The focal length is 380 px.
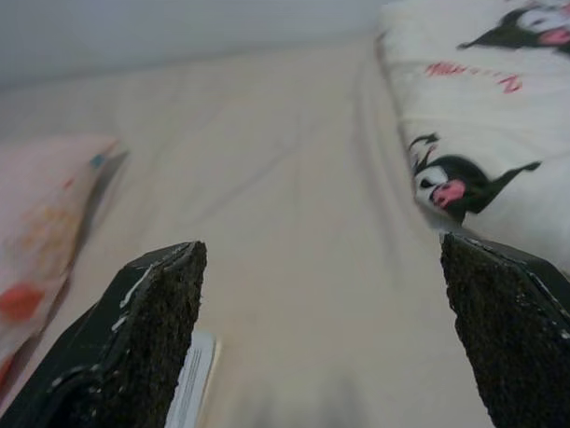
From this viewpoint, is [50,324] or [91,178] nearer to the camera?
[50,324]

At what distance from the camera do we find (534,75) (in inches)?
21.63

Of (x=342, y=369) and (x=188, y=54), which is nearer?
(x=342, y=369)

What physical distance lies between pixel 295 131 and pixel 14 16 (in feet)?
2.369

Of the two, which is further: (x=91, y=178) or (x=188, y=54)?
(x=188, y=54)

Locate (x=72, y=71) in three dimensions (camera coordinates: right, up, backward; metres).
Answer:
(-0.531, 0.356, -0.956)

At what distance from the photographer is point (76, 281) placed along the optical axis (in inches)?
21.75

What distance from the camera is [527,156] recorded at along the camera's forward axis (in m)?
0.448

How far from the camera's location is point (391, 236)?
48.2cm

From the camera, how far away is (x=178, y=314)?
0.287 feet

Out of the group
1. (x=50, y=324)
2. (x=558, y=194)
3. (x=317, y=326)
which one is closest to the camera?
(x=558, y=194)

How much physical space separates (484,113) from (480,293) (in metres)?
0.509

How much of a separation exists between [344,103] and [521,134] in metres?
0.309

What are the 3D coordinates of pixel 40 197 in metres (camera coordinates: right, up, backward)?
(-0.342, 0.023, -0.536)

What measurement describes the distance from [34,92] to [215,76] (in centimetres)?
48.4

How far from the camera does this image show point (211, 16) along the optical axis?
0.858 metres

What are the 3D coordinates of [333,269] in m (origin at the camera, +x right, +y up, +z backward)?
(0.059, -0.068, -0.472)

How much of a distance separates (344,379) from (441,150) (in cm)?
30.1

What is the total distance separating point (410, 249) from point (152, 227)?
37.5cm

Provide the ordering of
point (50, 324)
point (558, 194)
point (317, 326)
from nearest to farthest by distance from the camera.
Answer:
point (558, 194) → point (317, 326) → point (50, 324)

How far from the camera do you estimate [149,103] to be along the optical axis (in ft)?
2.736

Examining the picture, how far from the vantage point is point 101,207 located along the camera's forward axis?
64.1 centimetres

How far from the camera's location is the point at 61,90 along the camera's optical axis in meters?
0.936
